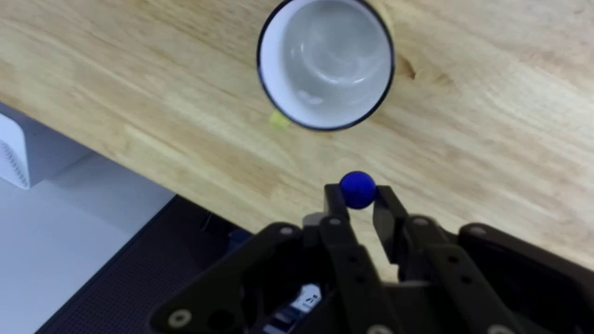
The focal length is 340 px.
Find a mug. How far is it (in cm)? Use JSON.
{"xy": [327, 65], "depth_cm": 31.4}
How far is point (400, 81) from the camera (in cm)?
30.9
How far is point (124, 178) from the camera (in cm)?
123.4
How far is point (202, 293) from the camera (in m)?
0.090
